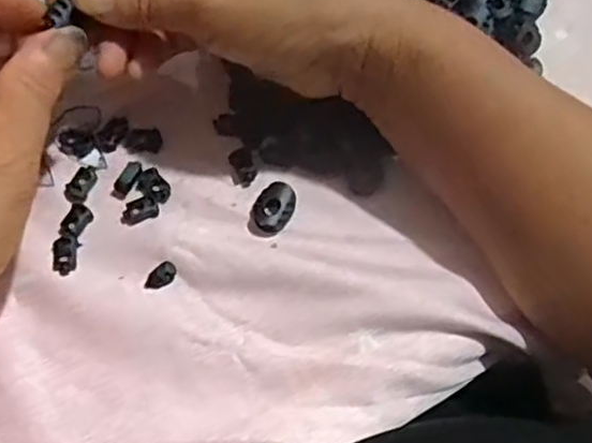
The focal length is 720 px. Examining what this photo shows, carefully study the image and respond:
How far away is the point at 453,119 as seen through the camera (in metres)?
0.281

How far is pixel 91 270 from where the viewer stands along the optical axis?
31.6 cm

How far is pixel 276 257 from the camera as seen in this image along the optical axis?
317 millimetres

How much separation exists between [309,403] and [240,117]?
0.135m

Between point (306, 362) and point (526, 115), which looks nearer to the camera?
point (526, 115)

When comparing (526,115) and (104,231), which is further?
(104,231)

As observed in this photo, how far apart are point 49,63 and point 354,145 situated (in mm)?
143

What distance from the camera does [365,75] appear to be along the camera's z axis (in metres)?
0.284

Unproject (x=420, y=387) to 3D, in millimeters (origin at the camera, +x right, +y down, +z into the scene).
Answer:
(53, 71, 311)

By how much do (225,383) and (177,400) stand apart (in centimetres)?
2.1

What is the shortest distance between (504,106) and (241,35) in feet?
0.337

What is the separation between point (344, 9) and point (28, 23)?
0.395 feet

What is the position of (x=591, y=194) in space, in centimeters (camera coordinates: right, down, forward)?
(11.0, -1.0, 27.2)

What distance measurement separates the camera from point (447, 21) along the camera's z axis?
0.902 feet

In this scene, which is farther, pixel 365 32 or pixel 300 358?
pixel 300 358

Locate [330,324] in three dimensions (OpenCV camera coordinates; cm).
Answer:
(1.5, 4.4, 30.8)

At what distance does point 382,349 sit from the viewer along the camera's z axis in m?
0.309

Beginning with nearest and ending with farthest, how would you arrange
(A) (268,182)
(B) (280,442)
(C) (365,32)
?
1. (C) (365,32)
2. (B) (280,442)
3. (A) (268,182)

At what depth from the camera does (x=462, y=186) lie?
0.297 m

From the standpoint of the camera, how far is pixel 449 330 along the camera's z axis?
0.311 meters

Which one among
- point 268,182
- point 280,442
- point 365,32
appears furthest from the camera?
point 268,182

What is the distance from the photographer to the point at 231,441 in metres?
0.294

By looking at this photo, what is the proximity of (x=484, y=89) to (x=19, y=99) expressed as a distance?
17.2 centimetres
